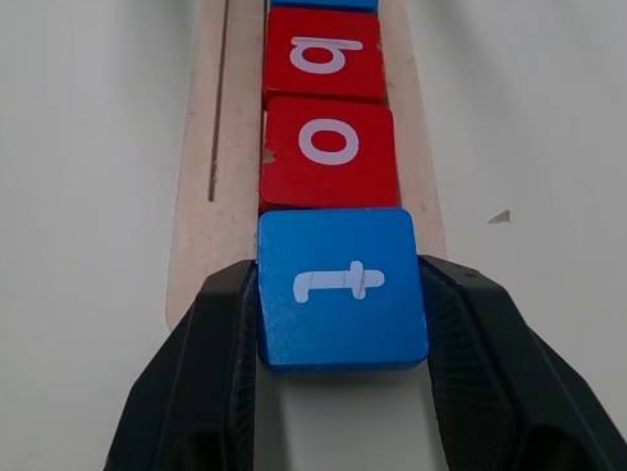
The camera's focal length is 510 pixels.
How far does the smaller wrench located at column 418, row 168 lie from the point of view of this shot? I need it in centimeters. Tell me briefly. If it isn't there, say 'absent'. absent
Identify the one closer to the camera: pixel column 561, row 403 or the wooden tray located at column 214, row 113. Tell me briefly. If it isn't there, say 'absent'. Pixel column 561, row 403 is closer.
